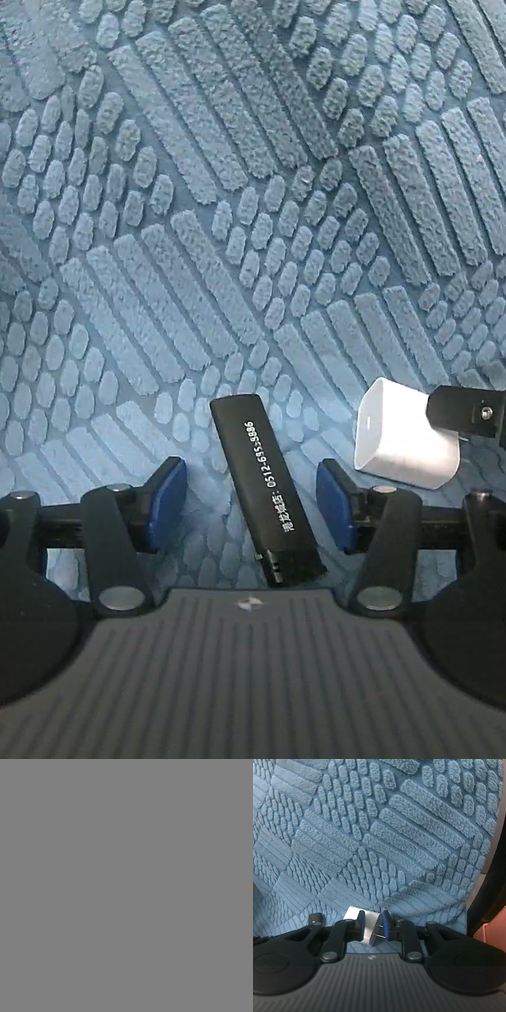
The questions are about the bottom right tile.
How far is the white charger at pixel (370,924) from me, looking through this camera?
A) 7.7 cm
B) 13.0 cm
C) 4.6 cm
B) 13.0 cm

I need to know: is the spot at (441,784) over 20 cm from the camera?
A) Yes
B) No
B) No

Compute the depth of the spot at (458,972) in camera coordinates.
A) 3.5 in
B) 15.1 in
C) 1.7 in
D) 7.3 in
C) 1.7 in

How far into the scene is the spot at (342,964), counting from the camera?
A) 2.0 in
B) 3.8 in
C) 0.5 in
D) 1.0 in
A) 2.0 in

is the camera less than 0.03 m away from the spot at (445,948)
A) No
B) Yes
A) No

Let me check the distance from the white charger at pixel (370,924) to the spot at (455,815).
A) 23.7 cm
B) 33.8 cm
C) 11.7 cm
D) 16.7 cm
C) 11.7 cm

